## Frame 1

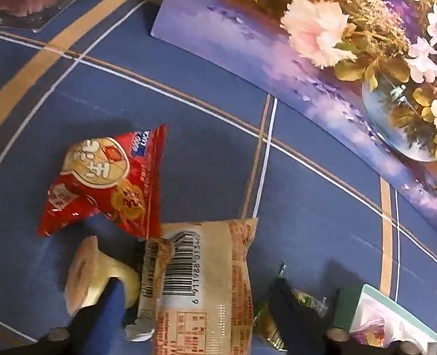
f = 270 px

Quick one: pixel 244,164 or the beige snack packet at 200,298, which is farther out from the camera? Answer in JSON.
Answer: {"value": "pixel 244,164"}
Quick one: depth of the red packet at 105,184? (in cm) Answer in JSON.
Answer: {"value_cm": 12.7}
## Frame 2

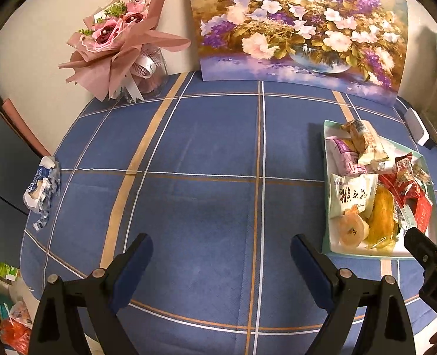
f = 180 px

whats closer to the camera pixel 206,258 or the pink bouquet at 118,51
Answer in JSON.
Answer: {"value": "pixel 206,258"}
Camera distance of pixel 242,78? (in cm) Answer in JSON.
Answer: {"value_cm": 42.2}
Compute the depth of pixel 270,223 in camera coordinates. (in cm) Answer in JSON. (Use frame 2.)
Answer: {"value_cm": 23.0}
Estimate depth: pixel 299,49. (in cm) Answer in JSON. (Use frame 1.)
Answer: {"value_cm": 24.9}
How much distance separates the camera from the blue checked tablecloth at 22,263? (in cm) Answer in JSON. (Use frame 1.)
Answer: {"value_cm": 13.0}
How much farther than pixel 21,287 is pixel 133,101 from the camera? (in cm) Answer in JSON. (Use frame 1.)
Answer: {"value_cm": 9.3}
